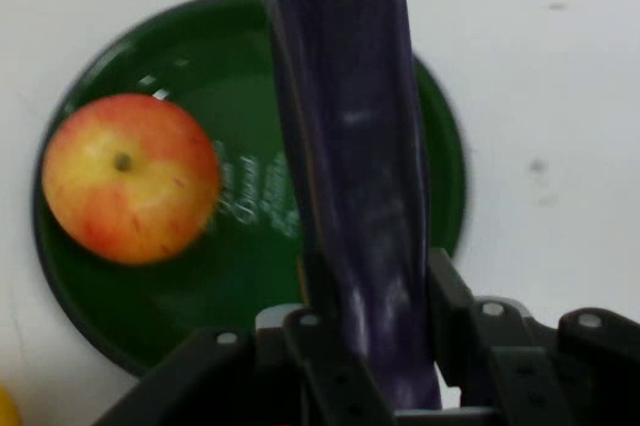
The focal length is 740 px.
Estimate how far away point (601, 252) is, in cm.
38.0
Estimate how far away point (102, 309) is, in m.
0.370
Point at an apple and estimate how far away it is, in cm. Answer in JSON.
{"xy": [129, 166], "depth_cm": 34.4}
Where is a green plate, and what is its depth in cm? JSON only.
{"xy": [200, 54], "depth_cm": 42.3}
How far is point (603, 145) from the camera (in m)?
0.397
